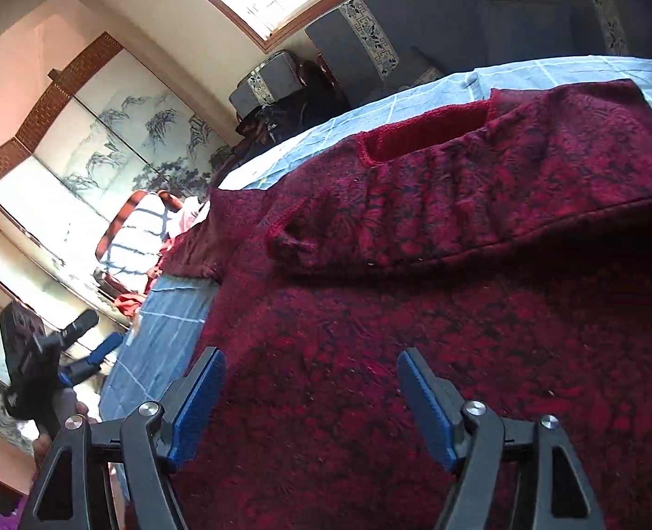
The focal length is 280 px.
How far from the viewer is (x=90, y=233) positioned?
4.590 feet

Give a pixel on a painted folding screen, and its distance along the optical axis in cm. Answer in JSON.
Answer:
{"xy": [81, 147], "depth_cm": 126.2}

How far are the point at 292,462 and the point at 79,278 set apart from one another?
183.7 centimetres

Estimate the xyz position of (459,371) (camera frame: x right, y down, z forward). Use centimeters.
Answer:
(7.6, 5.9, 14.2)

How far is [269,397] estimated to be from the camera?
204 millimetres

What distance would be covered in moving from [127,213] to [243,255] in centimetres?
146.0

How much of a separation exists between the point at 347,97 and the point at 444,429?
1423 millimetres

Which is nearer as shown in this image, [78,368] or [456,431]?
[456,431]

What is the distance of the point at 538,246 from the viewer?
0.446 feet

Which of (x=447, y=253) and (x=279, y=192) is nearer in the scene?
(x=447, y=253)

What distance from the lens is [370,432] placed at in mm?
151

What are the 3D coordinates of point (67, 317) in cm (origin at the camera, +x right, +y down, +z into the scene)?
(-173.5, 33.2, 130.3)

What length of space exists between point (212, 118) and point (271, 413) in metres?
2.13

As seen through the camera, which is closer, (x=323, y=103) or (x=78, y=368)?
(x=78, y=368)

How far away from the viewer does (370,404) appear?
0.534 feet

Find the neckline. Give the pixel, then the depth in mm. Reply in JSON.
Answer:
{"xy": [422, 133], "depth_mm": 270}

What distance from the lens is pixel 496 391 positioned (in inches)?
4.77

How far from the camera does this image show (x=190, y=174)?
178.6cm

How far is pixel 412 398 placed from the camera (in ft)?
0.32
